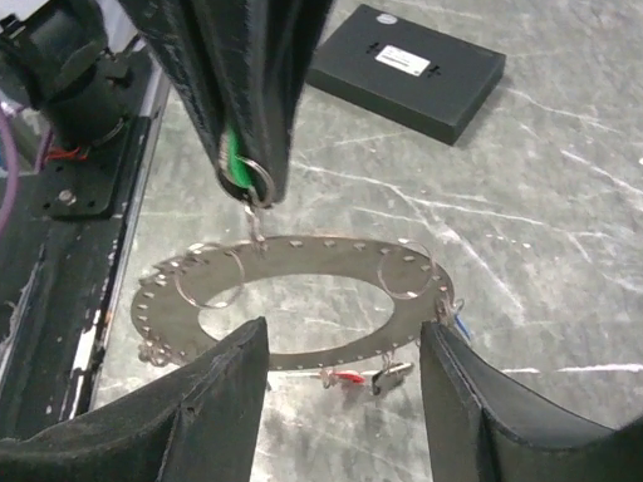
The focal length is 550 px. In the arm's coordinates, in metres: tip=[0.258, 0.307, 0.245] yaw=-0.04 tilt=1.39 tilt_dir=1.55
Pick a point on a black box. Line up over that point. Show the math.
Black box: at (389, 65)
Going straight down, the gripper lands at: (378, 475)
Gap right in the picture ≈ 0.013 m
Gap up in the picture ≈ 0.349 m
Picture right, in the arm's axes = (cos(yaw), sin(yaw)) = (cos(-0.04), sin(-0.04)) = (0.999, -0.040)
Picture up, in the arm's axes = (-sin(yaw), cos(yaw)) = (0.040, 0.999)
Move = gap right × picture right + gap up × picture up = 0.013 × (0.999, -0.040) + 0.349 × (0.040, 0.999) = (0.027, 0.348) m
Target = tip + move = (0.258, 0.307) + (0.027, 0.348) = (0.285, 0.655) m
Length of the move = √(0.027² + 0.348²) = 0.349 m
Lined up before moving (within 0.02 m)? 0.349 ≥ 0.02, so no
